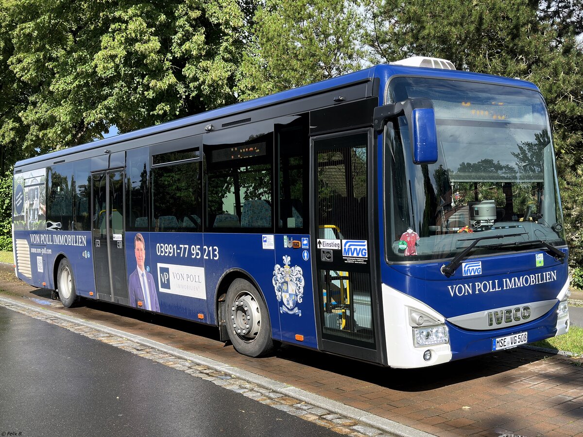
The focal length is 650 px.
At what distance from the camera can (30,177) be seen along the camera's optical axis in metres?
15.1

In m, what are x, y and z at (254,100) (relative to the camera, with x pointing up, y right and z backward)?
(1.50, -0.47, -8.27)

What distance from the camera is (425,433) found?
17.5ft

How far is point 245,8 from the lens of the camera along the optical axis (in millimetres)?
23281

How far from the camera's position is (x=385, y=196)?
6.12 m

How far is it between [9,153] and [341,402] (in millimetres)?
34598

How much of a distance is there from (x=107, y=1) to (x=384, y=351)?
1862 cm

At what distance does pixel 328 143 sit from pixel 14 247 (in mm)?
11828

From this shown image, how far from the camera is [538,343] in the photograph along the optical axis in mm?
8477

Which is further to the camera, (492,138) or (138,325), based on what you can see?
(138,325)

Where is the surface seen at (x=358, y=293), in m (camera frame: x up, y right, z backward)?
(-0.73, 0.66, -6.43)

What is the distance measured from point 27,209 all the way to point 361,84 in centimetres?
1109

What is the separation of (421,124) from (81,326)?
7.60 m

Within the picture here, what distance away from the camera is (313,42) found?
51.2 feet

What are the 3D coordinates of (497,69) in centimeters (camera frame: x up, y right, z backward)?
(324, 446, -1419)

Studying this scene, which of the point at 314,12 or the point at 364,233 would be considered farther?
the point at 314,12

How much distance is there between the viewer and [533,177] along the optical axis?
22.8 ft

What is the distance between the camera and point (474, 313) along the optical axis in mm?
6297

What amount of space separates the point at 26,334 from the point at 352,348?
20.1ft

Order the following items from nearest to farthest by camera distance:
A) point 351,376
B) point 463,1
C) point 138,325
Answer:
point 351,376, point 138,325, point 463,1

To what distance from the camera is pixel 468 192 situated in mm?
6305

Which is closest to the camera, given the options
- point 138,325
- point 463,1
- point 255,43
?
point 138,325

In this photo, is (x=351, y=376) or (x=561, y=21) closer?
(x=351, y=376)
